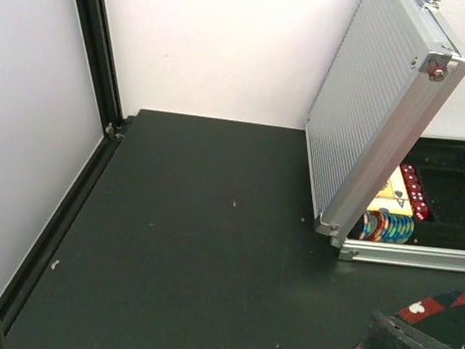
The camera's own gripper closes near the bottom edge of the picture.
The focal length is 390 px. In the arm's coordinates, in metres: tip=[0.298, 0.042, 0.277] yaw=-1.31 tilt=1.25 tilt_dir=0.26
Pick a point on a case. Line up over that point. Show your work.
Case: pixel (399, 63)
Going straight down, the gripper lands: below the image
Offset right in the image ≈ 0.167 m
Offset up in the image ≈ 0.251 m
Image right, in the arm's axes = (cos(yaw), sin(yaw)) = (cos(-1.31), sin(-1.31)) = (0.258, -0.966)
Image up, in the arm's axes = (-sin(yaw), cos(yaw)) = (0.966, 0.258)
Move = offset right × image right + offset up × image up = 0.167 × (0.258, -0.966) + 0.251 × (0.966, 0.258) = (0.286, -0.097) m
Target = tip + move = (0.298, 0.042) + (0.286, -0.097) = (0.584, -0.055) m
Distance to move = √(0.286² + (-0.097)²) = 0.302 m
Lined up already (within 0.02 m)? 0.302 ≥ 0.02, so no
